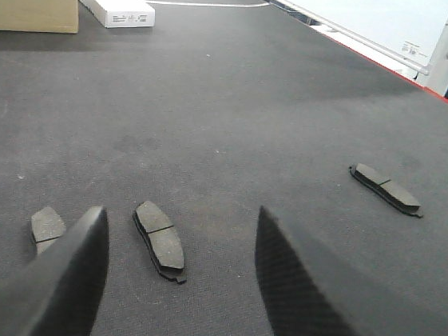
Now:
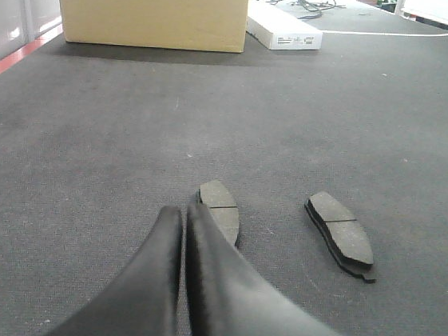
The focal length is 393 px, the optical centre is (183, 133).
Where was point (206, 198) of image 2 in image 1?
[37, 230]
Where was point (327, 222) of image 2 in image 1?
[149, 233]
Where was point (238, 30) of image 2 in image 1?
[69, 9]
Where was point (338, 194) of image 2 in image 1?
[161, 197]
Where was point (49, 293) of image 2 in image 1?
out of view
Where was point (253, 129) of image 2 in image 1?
[88, 133]
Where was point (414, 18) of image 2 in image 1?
out of view
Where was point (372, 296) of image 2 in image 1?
[182, 296]
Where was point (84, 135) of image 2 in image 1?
out of view
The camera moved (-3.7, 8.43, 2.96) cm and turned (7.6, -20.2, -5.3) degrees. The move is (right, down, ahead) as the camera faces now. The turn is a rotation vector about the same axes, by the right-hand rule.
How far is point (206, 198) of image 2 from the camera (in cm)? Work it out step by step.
In image 1: (37, 230)
Lens distortion: small
Corrected for the turn = (37, 230) rotated by (-7.6, 20.2, 5.3) degrees = (169, 272)
Parallax in y = 272 - 198 = 74 px
Pixels from centre = 272 - 133 = 139 px
Depth = (focal length · move down - pixels from centre · move ahead) / parallax = (393 · 8.43 - 139 · 2.96) / 74 = (3312.99 - 411.44) / 74 = 2901.55 / 74 = 39.2 cm
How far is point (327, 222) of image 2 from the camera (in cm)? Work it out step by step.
In image 1: (149, 233)
Lens distortion: small
Corrected for the turn = (149, 233) rotated by (-7.6, 20.2, 5.3) degrees = (279, 298)
Parallax in y = 298 - 222 = 76 px
Pixels from centre = 298 - 133 = 165 px
Depth = (focal length · move down - pixels from centre · move ahead) / parallax = (393 · 8.43 - 165 · 2.96) / 76 = (3312.99 - 488.4) / 76 = 2824.59 / 76 = 37.2 cm
